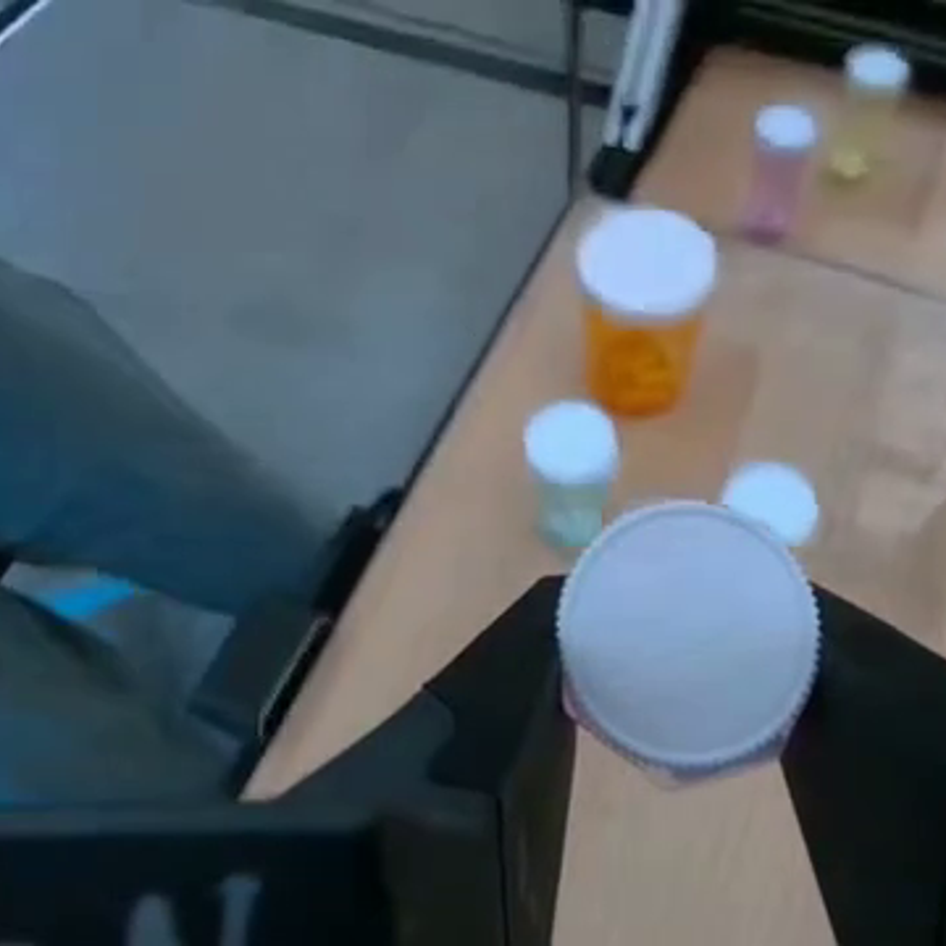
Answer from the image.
### Rotating the picture 90 degrees counterclockwise, which would sit farther right, the orange bottle at 647,311 or the white cap at 687,637?
the white cap

### If pixel rows were numbered from the bottom of the photo upward, which of the orange bottle at 647,311 or the white cap at 687,637 would sit on a lower-numbered row?
the white cap

